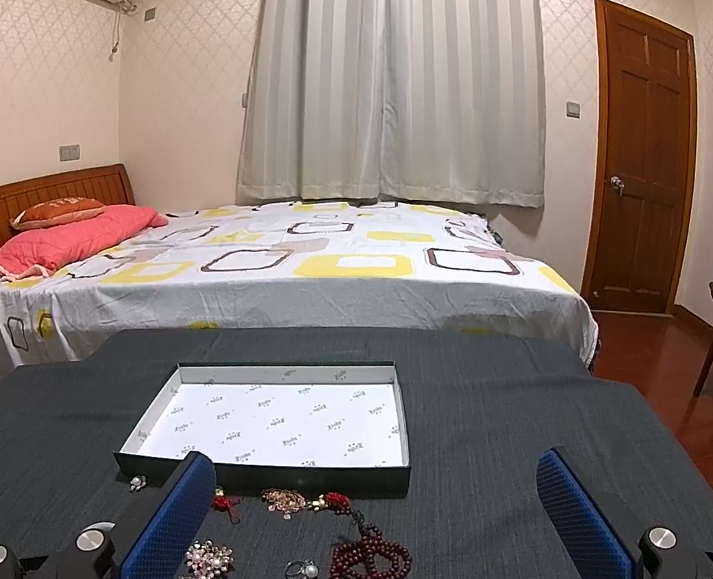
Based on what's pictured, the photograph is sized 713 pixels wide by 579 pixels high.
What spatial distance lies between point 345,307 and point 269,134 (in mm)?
1608

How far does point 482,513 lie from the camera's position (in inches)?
12.68

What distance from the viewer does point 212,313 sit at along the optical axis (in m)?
0.833

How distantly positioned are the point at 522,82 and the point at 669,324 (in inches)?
71.89

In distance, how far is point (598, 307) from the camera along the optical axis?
225.1 centimetres

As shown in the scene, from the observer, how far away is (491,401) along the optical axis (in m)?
0.504

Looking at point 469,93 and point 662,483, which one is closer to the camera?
point 662,483

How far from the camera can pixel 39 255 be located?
111.1 cm

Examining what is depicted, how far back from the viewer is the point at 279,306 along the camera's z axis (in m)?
0.816

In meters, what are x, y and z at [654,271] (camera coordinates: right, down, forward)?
(2.002, -0.201, 2.144)

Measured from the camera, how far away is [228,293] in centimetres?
83.0

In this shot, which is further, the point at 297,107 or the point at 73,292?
the point at 297,107

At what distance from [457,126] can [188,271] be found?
1588 millimetres

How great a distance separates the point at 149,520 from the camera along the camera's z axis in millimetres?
71

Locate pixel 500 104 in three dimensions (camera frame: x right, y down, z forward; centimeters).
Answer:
(74.9, -102.1, 188.7)

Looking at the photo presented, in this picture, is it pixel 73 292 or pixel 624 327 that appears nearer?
pixel 73 292

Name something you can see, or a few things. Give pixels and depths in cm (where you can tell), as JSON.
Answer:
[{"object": "brooch", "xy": [206, 563], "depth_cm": 26.5}, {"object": "pearl ring", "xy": [302, 571]}, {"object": "door", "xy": [641, 169], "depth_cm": 194.0}, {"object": "bed", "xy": [267, 273], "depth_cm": 87.5}, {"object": "gold chain", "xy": [284, 500]}]

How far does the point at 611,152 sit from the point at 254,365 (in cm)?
236.7
